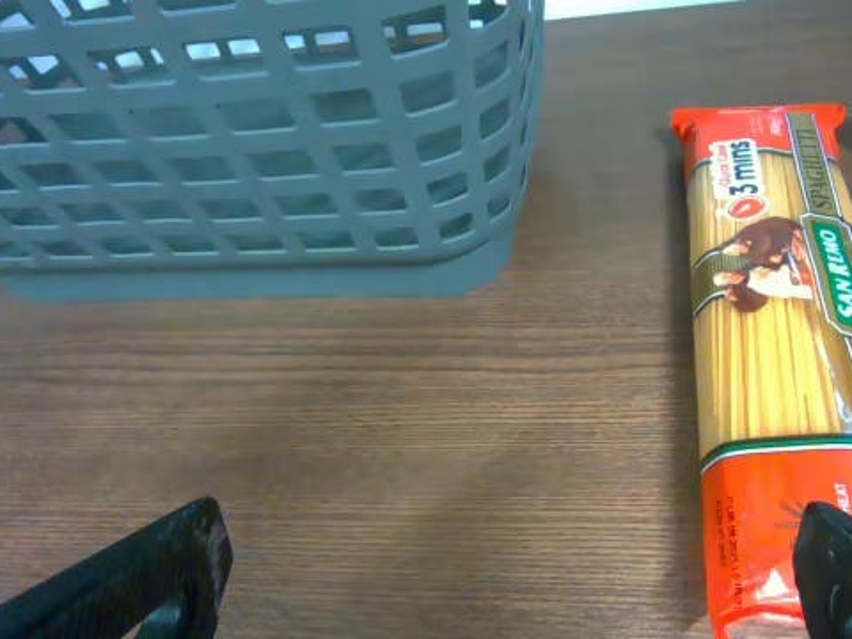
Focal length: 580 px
Does the basket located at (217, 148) lie closer than 300 mm to the tips of the claw?
=> Yes
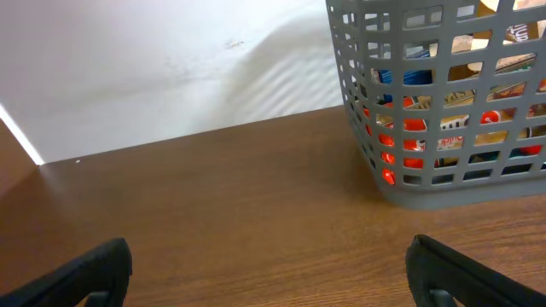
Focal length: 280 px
Does the basket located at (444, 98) lie closer than 400 mm to the tips of the claw?
=> Yes
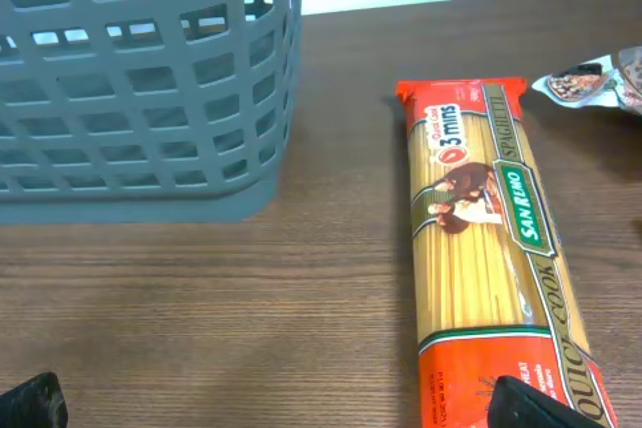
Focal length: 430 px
Does the basket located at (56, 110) lie closer than 400 mm to the tips of the claw?
=> Yes
